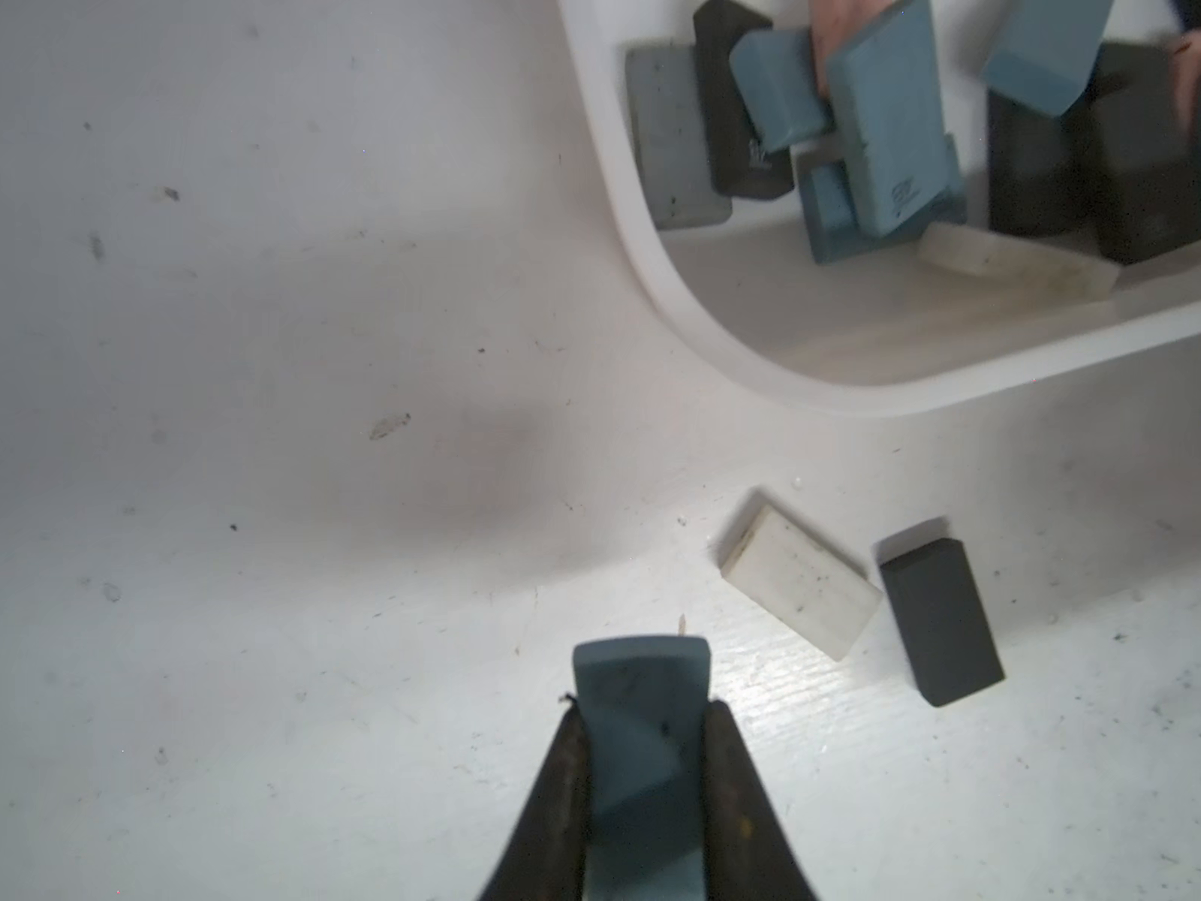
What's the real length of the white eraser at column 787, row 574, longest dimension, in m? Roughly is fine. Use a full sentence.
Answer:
Measured end to end, the white eraser at column 787, row 574 is approximately 0.05 m.
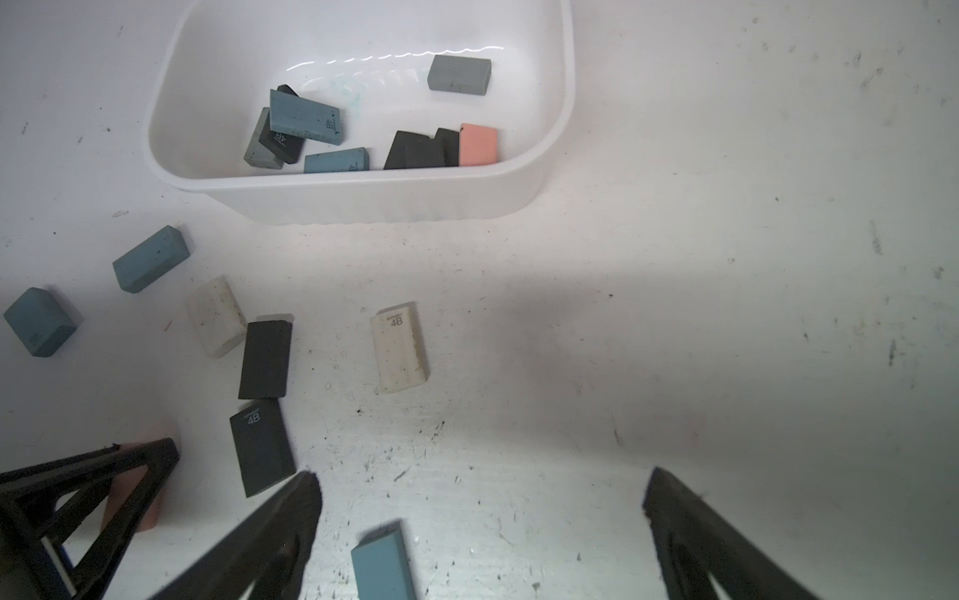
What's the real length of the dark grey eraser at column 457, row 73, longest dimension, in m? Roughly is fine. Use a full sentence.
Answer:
Measured end to end, the dark grey eraser at column 457, row 73 is approximately 0.05 m.
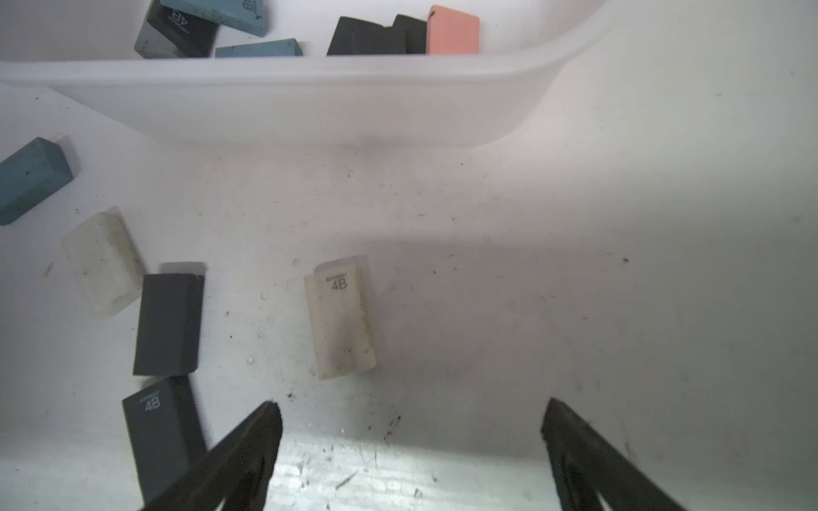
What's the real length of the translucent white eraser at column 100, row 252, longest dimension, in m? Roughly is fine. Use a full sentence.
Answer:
Measured end to end, the translucent white eraser at column 100, row 252 is approximately 0.05 m.
